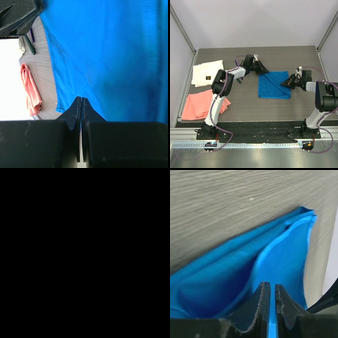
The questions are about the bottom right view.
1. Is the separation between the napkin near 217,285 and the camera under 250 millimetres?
Yes
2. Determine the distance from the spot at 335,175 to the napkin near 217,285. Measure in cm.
Approximately 39.2 centimetres
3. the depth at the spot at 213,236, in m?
Approximately 0.139 metres
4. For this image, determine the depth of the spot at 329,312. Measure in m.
Approximately 0.269 metres
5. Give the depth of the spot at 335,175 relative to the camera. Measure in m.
Approximately 0.410 metres
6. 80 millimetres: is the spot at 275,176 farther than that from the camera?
Yes
